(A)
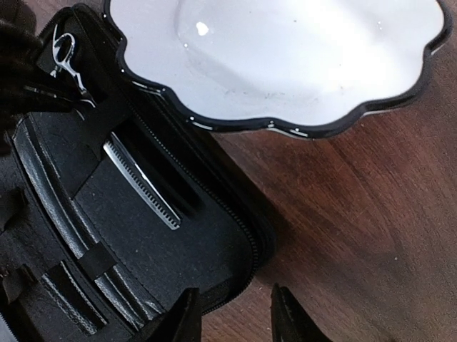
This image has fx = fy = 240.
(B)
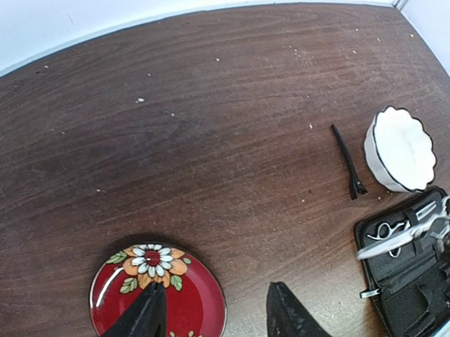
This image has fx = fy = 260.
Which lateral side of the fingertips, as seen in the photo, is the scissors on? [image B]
Right.
